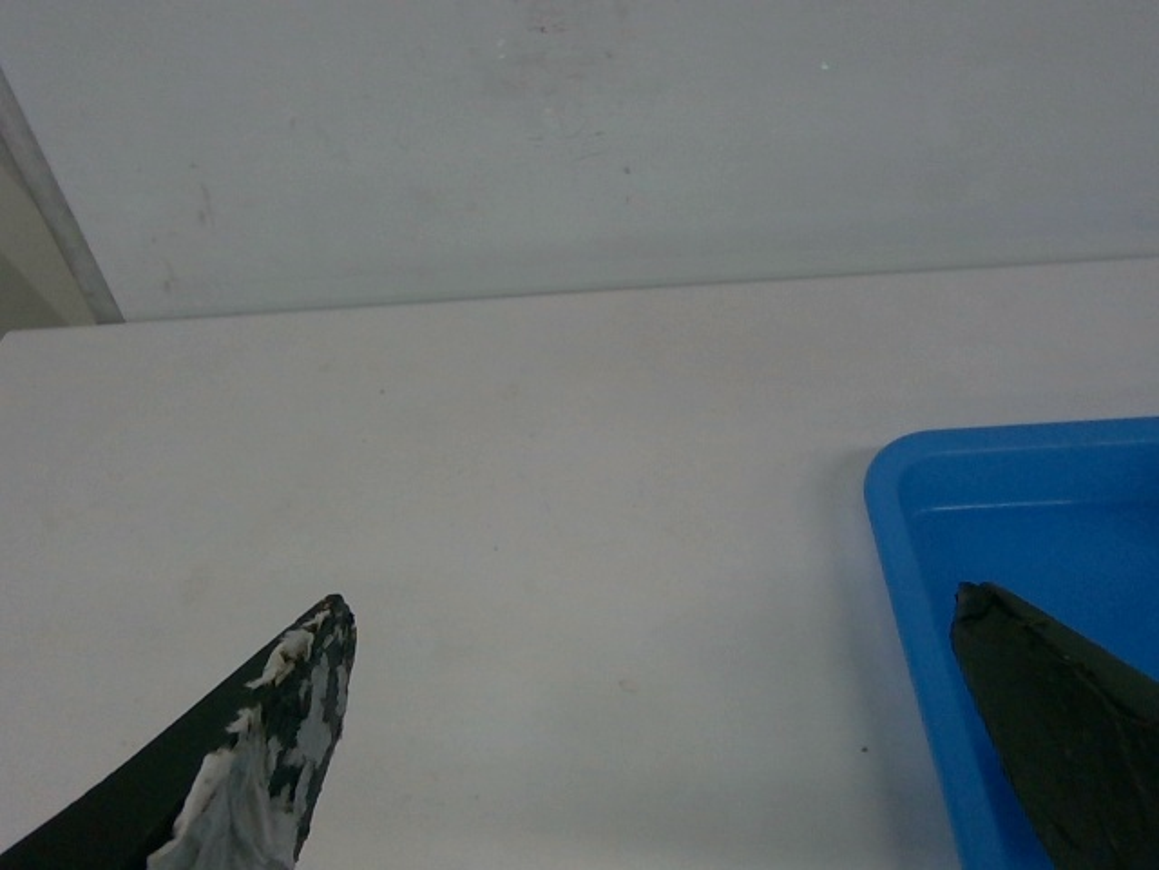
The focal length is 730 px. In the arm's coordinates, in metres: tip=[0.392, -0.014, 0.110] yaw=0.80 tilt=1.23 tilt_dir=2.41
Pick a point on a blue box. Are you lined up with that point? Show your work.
Blue box: at (1044, 508)
Going straight down, the gripper lands: below the picture
Offset right in the picture ≈ 0.168 m
Offset up in the picture ≈ 0.137 m
Picture right, in the arm's axes = (cos(yaw), sin(yaw)) = (cos(0.80), sin(0.80)) = (0.697, 0.717)
Picture up, in the arm's axes = (-sin(yaw), cos(yaw)) = (-0.717, 0.697)
Move = offset right · picture right + offset up · picture up = 0.168 · (0.697, 0.717) + 0.137 · (-0.717, 0.697) = (0.019, 0.216) m
Goal = tip + move = (0.392, -0.014) + (0.019, 0.216) = (0.411, 0.202) m
Length of the move = √(0.019² + 0.216²) = 0.217 m
Lined up (within 0.02 m)? 0.217 ≥ 0.02, so no
